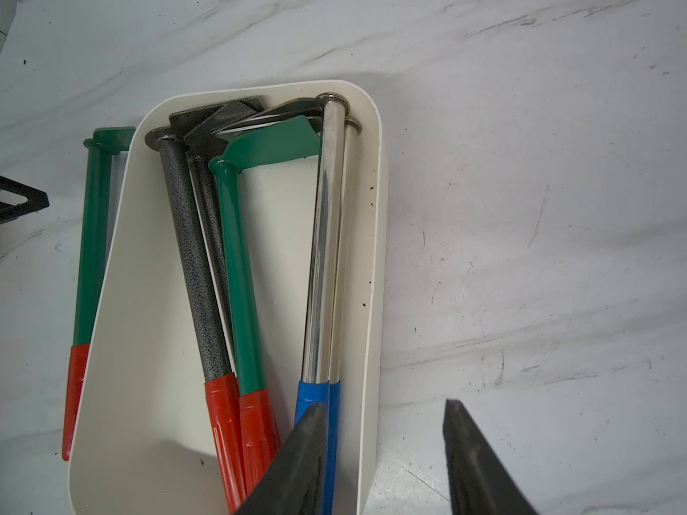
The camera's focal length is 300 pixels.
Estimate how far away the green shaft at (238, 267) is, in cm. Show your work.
True size: about 22.6 cm
Opposite edges: (224, 158), (254, 391)
Apparent size = sqrt((254 - 224)^2 + (391 - 158)^2) = 235 px
Distance = focal length * true size / apparent size = 300 * 22.6 / 235 = 28.9 cm
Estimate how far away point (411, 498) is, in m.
0.265
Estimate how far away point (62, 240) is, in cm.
38.0
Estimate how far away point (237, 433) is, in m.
0.256
